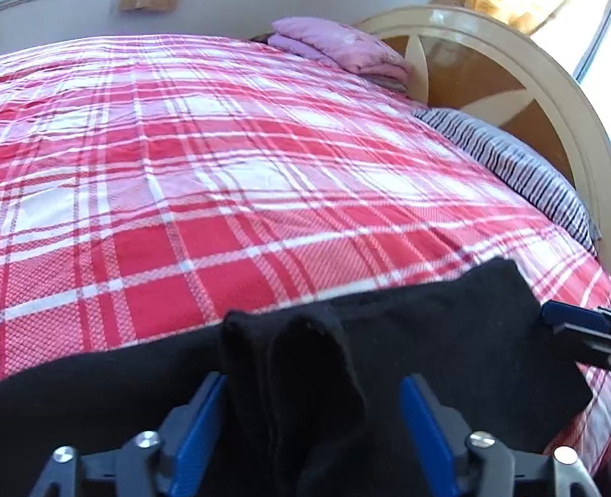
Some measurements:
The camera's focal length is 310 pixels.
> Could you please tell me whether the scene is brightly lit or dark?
The scene is brightly lit, with light coming in at the upper right.
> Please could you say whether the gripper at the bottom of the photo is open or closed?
The gripper is open, with its two fingers apart.
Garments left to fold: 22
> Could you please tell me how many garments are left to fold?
22 garments
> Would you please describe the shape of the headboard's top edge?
The headboard's top edge is curved like an arch.
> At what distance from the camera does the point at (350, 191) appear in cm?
28.1 cm
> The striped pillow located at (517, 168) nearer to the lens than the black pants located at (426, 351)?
No
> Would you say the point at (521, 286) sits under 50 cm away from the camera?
Yes
